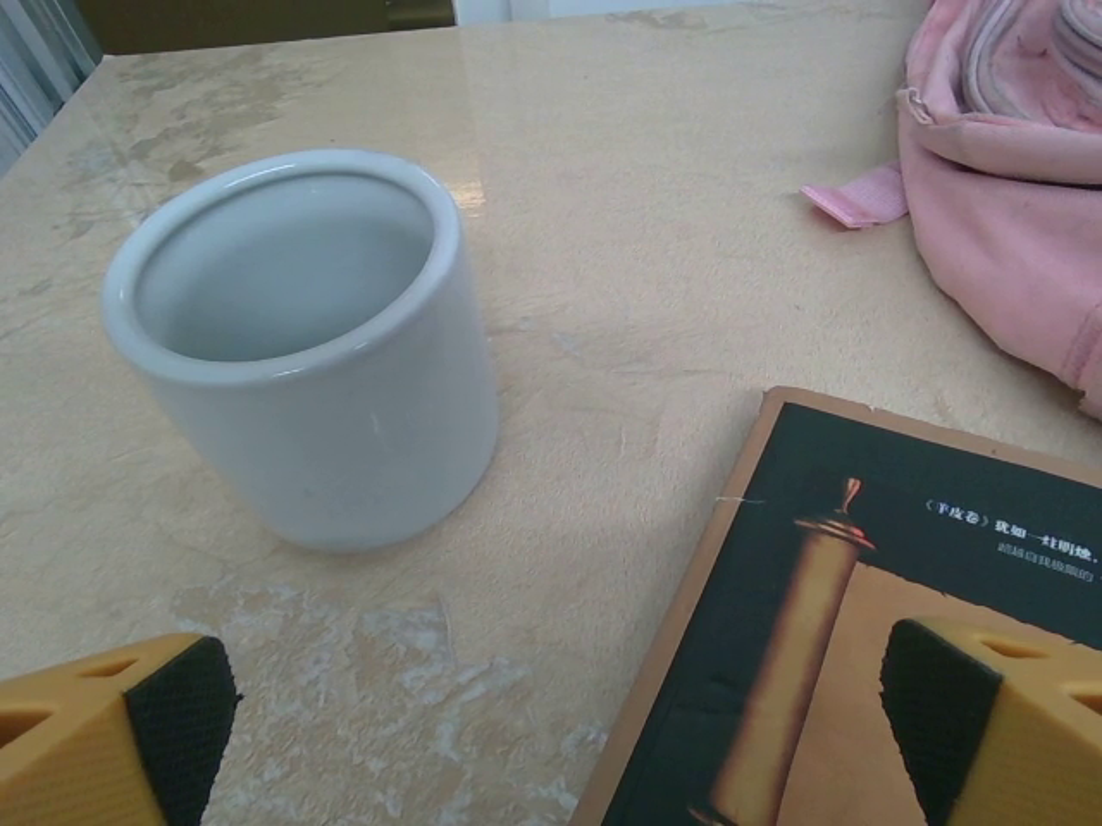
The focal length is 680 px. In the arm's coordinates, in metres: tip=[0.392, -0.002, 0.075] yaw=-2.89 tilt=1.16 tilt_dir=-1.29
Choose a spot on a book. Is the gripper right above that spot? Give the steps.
Book: at (861, 637)
Going straight down, the gripper lands at: (576, 770)
Gap right in the image ≈ 0.060 m
Gap up in the image ≈ 0.022 m
Image right, in the arm's axes = (cos(yaw), sin(yaw)) = (cos(-2.89), sin(-2.89)) = (-0.969, -0.249)
Image up, in the arm's axes = (-sin(yaw), cos(yaw)) = (0.249, -0.969)
Move = gap right × image right + gap up × image up = 0.060 × (-0.969, -0.249) + 0.022 × (0.249, -0.969) = (-0.053, -0.036) m
New position = tip + move = (0.392, -0.002) + (-0.053, -0.036) = (0.339, -0.038) m
Length of the move = √((-0.053)² + (-0.036)²) = 0.064 m
Lined up (within 0.02 m)? 0.064 ≥ 0.02, so no
